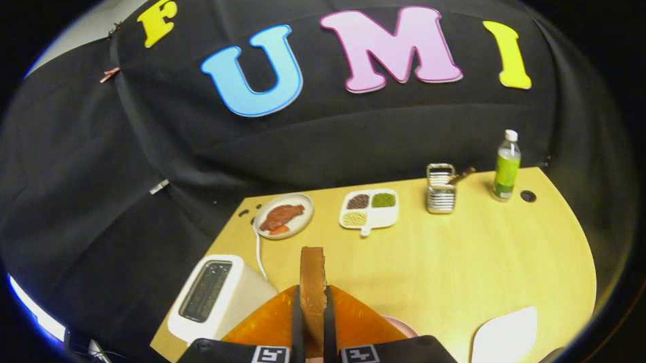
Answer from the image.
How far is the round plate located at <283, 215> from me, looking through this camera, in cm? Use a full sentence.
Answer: The camera is separated from the round plate located at <283, 215> by 65.7 cm.
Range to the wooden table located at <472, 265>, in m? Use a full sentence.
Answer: The distance between the lens and the wooden table located at <472, 265> is 0.344 m.
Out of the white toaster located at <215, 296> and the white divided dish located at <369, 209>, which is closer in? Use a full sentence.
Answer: The white toaster located at <215, 296> and the white divided dish located at <369, 209> differ in depth, and the closer of them is the white toaster.
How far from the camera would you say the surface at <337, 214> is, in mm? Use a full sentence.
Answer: The range from the camera to the surface at <337, 214> is 619 mm.
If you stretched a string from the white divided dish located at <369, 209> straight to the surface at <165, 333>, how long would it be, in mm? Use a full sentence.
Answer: Taking depth into account, the white divided dish located at <369, 209> and the surface at <165, 333> are 708 mm apart.
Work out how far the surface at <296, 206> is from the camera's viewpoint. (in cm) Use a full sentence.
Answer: Looking through the camera, the surface at <296, 206> is about 67.6 cm away.
